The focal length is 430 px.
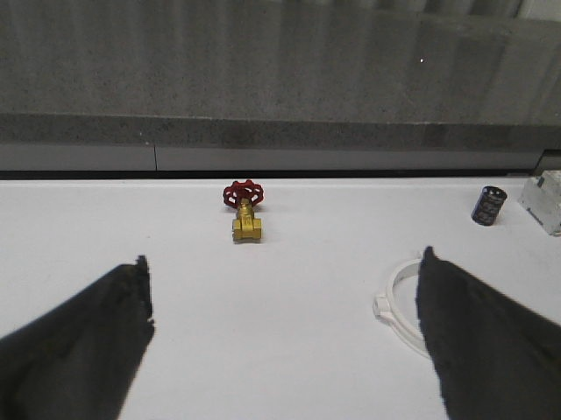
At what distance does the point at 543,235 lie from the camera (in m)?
0.57

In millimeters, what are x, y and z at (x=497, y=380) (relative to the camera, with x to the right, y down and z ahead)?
(39, 34, 78)

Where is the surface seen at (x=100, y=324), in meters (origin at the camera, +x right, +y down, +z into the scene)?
(-0.035, 0.026, 0.084)

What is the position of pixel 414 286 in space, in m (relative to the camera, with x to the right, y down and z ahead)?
(0.147, 0.107, 0.478)

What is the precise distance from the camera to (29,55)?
650 millimetres

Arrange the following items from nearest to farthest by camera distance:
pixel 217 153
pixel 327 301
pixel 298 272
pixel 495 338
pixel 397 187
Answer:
pixel 495 338, pixel 327 301, pixel 298 272, pixel 217 153, pixel 397 187

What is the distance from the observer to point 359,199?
23.76 inches

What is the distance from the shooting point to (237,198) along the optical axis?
54.7 cm

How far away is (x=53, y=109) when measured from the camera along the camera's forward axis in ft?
1.72

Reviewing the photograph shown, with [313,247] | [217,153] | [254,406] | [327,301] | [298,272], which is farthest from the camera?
[217,153]

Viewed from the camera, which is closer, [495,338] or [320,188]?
[495,338]

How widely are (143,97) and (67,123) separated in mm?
101

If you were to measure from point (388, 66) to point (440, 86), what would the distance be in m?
0.10

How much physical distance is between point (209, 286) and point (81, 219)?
7.51 inches

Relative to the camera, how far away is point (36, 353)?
0.07m

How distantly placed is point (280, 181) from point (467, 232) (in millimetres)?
261

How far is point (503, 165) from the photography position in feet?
2.23

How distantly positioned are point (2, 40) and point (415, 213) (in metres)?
0.69

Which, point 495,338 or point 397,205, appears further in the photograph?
point 397,205

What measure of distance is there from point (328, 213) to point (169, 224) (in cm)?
20.5

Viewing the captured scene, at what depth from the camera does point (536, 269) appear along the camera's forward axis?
51.8 centimetres

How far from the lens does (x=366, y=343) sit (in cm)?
41.2

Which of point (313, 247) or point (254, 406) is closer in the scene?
point (254, 406)
